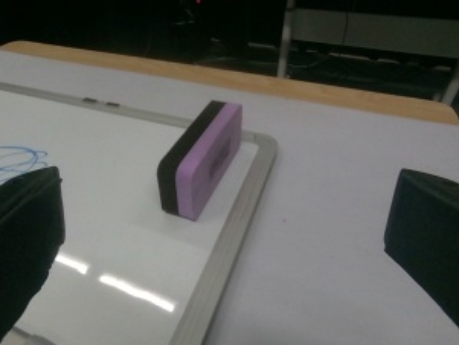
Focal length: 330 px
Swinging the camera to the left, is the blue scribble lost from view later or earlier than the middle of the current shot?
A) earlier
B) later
B

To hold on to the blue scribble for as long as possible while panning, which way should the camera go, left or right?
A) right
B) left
B

